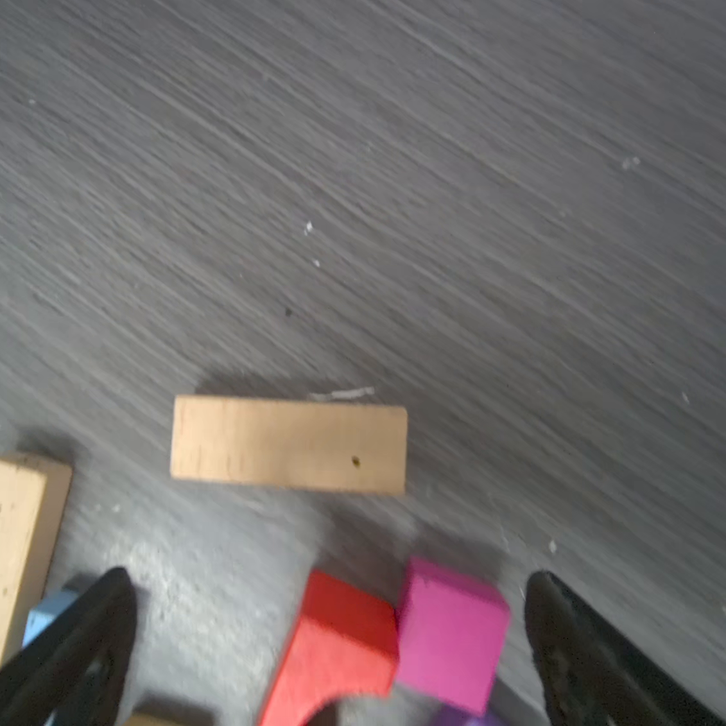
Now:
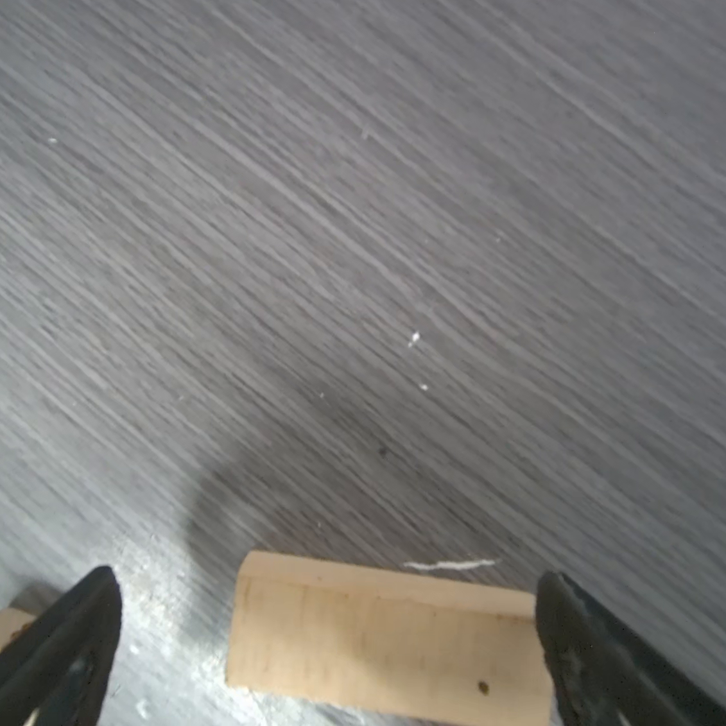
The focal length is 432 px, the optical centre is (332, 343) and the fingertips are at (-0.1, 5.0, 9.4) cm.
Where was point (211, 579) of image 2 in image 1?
[163, 418]
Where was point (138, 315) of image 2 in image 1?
[102, 227]
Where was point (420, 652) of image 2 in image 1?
[309, 440]
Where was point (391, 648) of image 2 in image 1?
[287, 439]
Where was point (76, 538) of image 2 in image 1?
[62, 395]
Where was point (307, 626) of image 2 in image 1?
[227, 430]
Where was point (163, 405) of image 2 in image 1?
[123, 292]
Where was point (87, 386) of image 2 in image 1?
[66, 282]
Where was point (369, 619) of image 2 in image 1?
[271, 420]
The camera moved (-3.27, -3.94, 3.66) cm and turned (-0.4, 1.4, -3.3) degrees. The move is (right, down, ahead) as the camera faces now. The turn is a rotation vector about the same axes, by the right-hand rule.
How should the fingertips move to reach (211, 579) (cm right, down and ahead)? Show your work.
Match in image 1: (163, 418)
Lens distortion: small
Corrected for the turn = (163, 418) rotated by (0.4, -1.4, 3.3) degrees = (147, 405)
Disparity in y = 405 - 579 = -174 px
Pixels from centre = 405 - 343 = 62 px
Depth = (focal length · move down - pixels from centre · move ahead) / disparity = (432 · (-3.94) - 62 · 3.66) / (-174) = (-1702.08 - 226.92) / (-174) = -1929 / (-174) = 11.1 cm
Right of the camera ≈ -3.1 cm
Down from the camera ≈ 5.7 cm
From the fingertips = (right, down, depth) - fingertips = (-3.1, 5.7, 11.1) - (-0.1, 5.0, 9.4) = (-3.0, 0.7, 1.7) cm
Would closing now pinch that exact spot? maybe
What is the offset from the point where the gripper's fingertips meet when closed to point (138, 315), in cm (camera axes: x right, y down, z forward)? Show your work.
Match in image 1: (102, 227)
Lens distortion: small
Corrected for the turn = (102, 227) rotated by (0.4, -1.4, 3.3) degrees = (95, 209)
Disparity in y = 209 - 315 = -106 px
Pixels from centre = 209 - 343 = -134 px
Depth = (focal length · move down - pixels from centre · move ahead) / disparity = (432 · (-3.94) - (-134) · 3.66) / (-106) = (-1702.08 - (-490.44)) / (-106) = -1211.64 / (-106) = 11.4 cm
Right of the camera = (x - centre x) · depth / focal length = (138 - 332) · 11.4 / 432 = -5.1 cm
Down from the camera = (y - centre y) · depth / focal length = (315 - 343) · 11.4 / 432 = -0.7 cm
From the fingertips = (right, down, depth) - fingertips = (-5.1, -0.7, 11.4) - (-0.1, 5.0, 9.4) = (-5.0, -5.7, 2.0) cm
Would closing now pinch that exact spot? no
